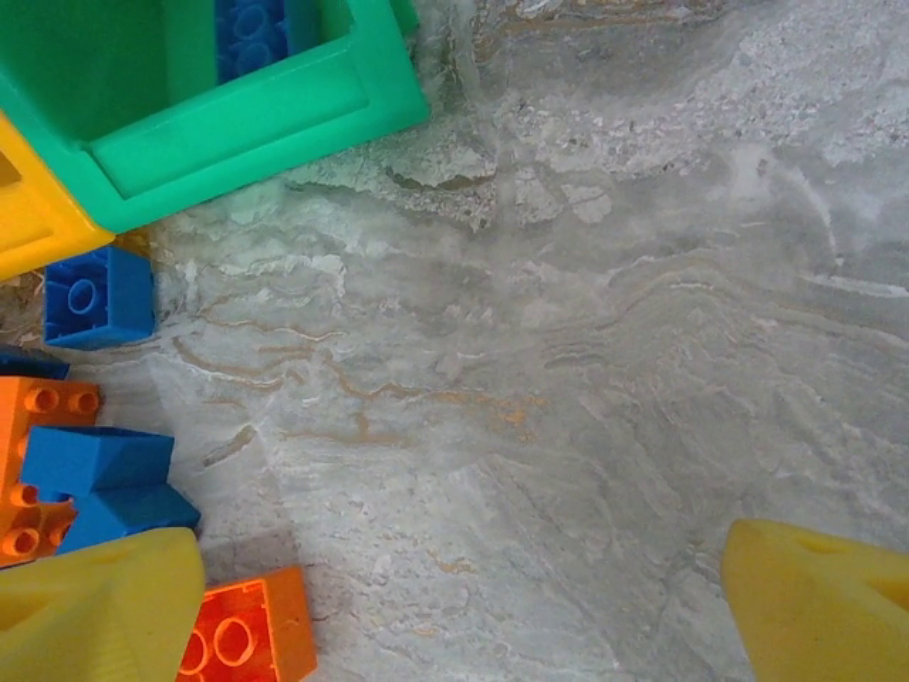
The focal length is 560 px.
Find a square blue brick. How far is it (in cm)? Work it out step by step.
Position in the image: (100, 297)
Opposite edges: (46, 297), (152, 297)
Size in pixels = 152 − 46 = 106 px
Physical size ≈ 3.7 cm
Distance = focal length × physical size / size in pixels = 560 × 3.7 / 106 = 19.5 cm
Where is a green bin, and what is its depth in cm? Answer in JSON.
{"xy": [111, 91], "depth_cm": 19.8}
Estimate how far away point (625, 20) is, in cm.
18.1
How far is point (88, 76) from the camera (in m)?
0.19
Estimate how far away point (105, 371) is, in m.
0.22
